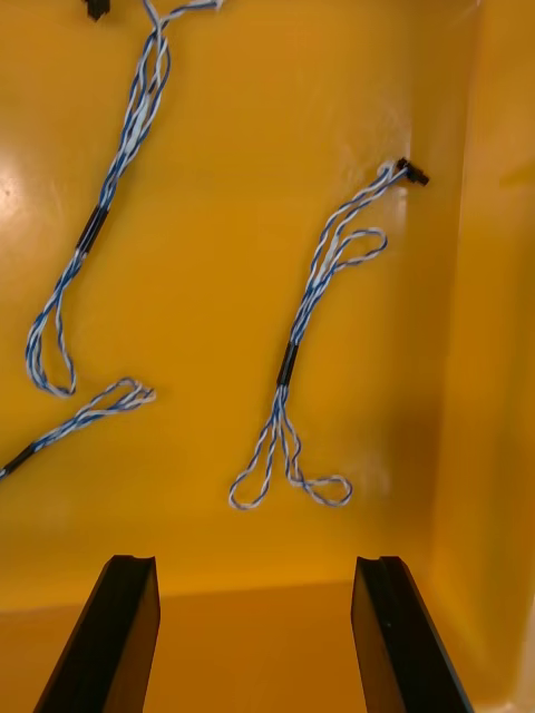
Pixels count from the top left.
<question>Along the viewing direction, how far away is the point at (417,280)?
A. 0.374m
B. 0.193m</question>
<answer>B.</answer>
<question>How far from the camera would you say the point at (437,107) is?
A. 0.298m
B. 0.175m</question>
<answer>B.</answer>
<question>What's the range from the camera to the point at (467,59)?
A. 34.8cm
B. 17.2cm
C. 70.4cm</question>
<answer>B.</answer>
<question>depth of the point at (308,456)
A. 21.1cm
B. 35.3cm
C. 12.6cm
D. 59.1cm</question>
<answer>A.</answer>
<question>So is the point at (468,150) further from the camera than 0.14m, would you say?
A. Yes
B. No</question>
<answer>A.</answer>
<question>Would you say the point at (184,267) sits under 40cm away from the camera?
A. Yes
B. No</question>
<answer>A.</answer>
